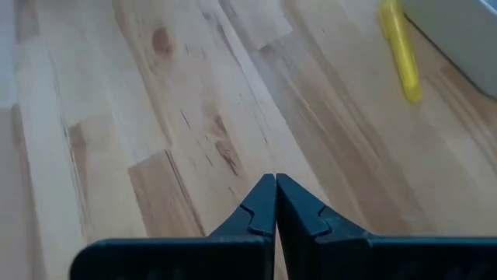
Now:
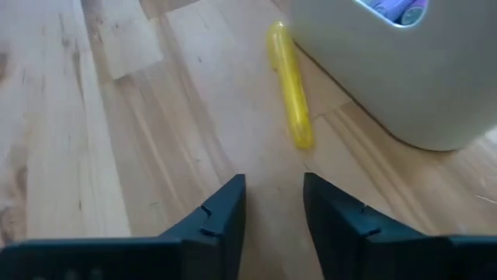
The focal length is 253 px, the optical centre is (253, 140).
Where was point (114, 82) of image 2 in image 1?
[259, 51]
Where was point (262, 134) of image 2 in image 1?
[381, 91]
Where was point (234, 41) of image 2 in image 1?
[348, 12]
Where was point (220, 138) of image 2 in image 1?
[352, 94]
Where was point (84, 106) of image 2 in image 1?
[243, 72]
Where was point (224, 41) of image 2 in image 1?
[340, 12]
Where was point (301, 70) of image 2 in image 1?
[408, 38]
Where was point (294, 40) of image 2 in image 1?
[402, 12]
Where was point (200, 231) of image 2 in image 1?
on the gripper
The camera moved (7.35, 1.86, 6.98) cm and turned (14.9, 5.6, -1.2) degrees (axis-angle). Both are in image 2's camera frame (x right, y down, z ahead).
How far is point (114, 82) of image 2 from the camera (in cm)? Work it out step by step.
In image 1: (259, 51)
Lens distortion: small
With the camera's turn undone = (259, 51) rotated by (-14.9, -5.6, 1.2) degrees = (236, 120)
Disparity in x = 236 - 114 = 122 px
Pixels from centre = 236 - 253 = -17 px
Depth = (focal length × move right - pixels from centre × move ahead) / disparity = (253 × 7.35 - (-17) × 6.98) / 122 = (1859.55 - (-118.66)) / 122 = 1978.21 / 122 = 16.2 cm
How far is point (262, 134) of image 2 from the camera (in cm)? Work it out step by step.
In image 1: (381, 91)
Lens distortion: small
With the camera's turn undone = (381, 91) rotated by (-14.9, -5.6, 1.2) degrees = (350, 160)
Disparity in x = 350 - 262 = 88 px
Pixels from centre = 350 - 253 = 97 px
Depth = (focal length × move right - pixels from centre × move ahead) / disparity = (253 × 7.35 - 97 × 6.98) / 88 = (1859.55 - 677.06) / 88 = 1182.49 / 88 = 13.4 cm
